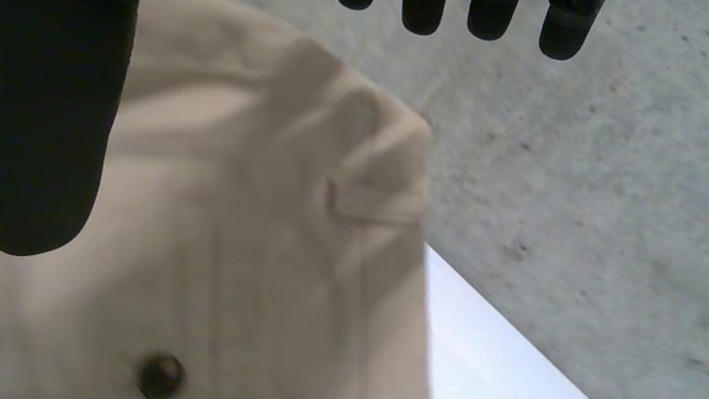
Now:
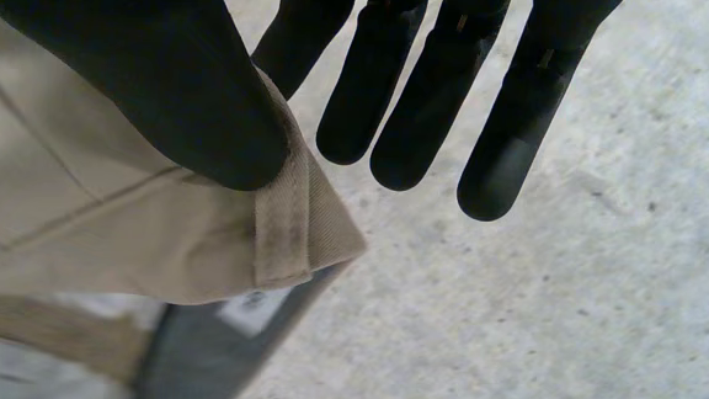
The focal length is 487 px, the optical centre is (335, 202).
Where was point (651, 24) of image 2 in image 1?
out of view
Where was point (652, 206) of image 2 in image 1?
out of view
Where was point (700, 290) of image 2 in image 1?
out of view
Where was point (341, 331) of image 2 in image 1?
[606, 159]
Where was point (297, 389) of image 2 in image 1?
[549, 233]
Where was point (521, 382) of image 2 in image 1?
out of view
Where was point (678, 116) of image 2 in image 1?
out of view
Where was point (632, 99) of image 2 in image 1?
out of view
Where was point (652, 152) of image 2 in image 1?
out of view
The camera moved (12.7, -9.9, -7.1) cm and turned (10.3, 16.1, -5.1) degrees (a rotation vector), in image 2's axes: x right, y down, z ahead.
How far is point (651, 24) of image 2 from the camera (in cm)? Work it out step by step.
Same point in image 1: out of view, so can't triangulate
Depth by eye ≈ 60.1 cm
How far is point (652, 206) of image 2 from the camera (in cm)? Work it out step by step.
Same point in image 1: out of view, so can't triangulate
Depth by eye ≈ 58.0 cm
